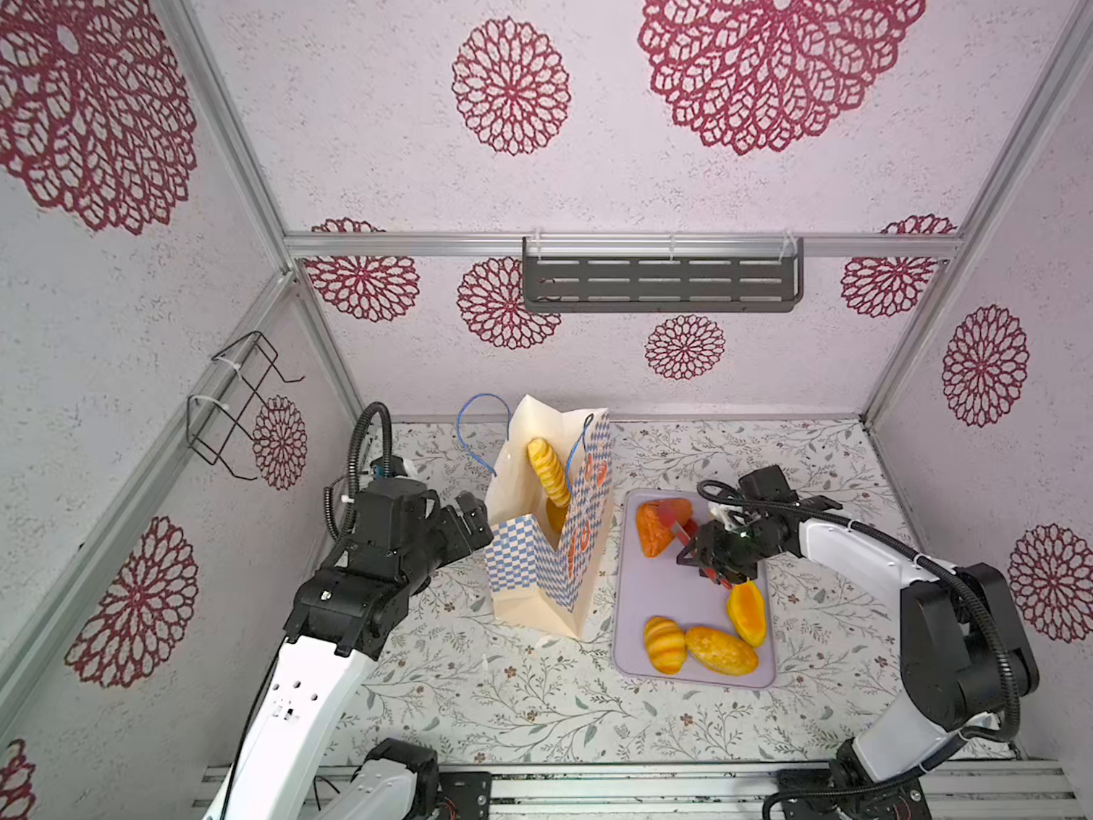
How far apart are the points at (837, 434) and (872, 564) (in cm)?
73.5
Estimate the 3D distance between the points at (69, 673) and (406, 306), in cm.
75.1
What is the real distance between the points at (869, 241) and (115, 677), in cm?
128.0
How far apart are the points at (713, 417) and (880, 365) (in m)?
0.374
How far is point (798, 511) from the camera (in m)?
0.677
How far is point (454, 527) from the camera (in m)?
0.632
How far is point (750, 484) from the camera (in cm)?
78.0
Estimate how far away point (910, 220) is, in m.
0.940
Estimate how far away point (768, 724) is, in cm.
82.7
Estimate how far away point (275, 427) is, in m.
0.962
